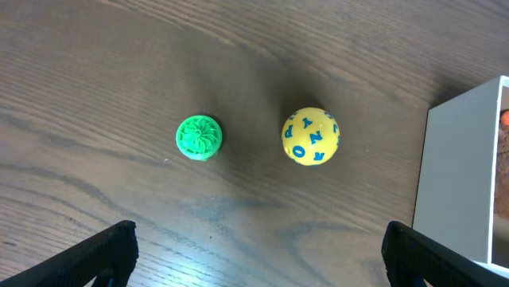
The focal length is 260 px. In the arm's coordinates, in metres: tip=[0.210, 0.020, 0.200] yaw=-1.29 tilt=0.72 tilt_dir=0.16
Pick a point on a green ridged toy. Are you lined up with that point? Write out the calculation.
Green ridged toy: pixel (199, 136)
Where the gripper would land if lowered vertically: (236, 218)
Offset right in the image ≈ -0.045 m
Offset up in the image ≈ 0.089 m
Image right, in the arm's axes = (cos(yaw), sin(yaw)) = (cos(-1.29), sin(-1.29)) = (0.277, -0.961)
Image up, in the arm's axes = (-sin(yaw), cos(yaw)) = (0.961, 0.277)
Move = offset right × image right + offset up × image up = -0.045 × (0.277, -0.961) + 0.089 × (0.961, 0.277) = (0.073, 0.068) m
New position = tip + move = (0.210, 0.020) + (0.073, 0.068) = (0.283, 0.088) m
Distance to move = √(0.073² + 0.068²) = 0.100 m
Lined up (within 0.02 m)? 0.100 ≥ 0.02, so no
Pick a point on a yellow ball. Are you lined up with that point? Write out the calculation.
Yellow ball: pixel (310, 135)
Where the gripper would land if lowered vertically: (236, 218)
Offset right in the image ≈ 0.071 m
Offset up in the image ≈ 0.084 m
Image right, in the arm's axes = (cos(yaw), sin(yaw)) = (cos(-1.29), sin(-1.29)) = (0.277, -0.961)
Image up, in the arm's axes = (-sin(yaw), cos(yaw)) = (0.961, 0.277)
Move = offset right × image right + offset up × image up = 0.071 × (0.277, -0.961) + 0.084 × (0.961, 0.277) = (0.100, -0.045) m
New position = tip + move = (0.210, 0.020) + (0.100, -0.045) = (0.310, -0.025) m
Distance to move = √(0.100² + (-0.045)²) = 0.110 m
Lined up (within 0.02 m)? 0.110 ≥ 0.02, so no
